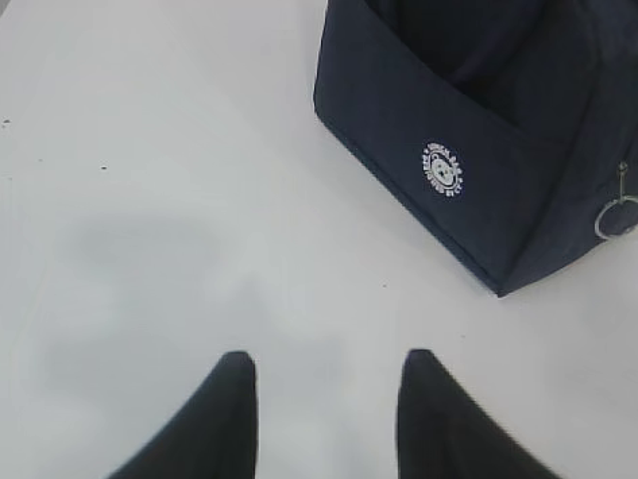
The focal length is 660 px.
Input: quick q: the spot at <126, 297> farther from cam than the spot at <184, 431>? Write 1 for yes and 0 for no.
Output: 1
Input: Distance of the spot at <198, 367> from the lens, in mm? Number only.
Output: 377
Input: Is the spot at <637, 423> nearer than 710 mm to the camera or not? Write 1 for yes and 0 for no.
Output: 1
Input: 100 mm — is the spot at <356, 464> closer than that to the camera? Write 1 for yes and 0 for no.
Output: 0
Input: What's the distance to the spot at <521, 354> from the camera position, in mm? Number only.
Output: 387
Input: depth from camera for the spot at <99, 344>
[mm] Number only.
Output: 384
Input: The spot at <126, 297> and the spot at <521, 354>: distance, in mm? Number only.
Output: 237
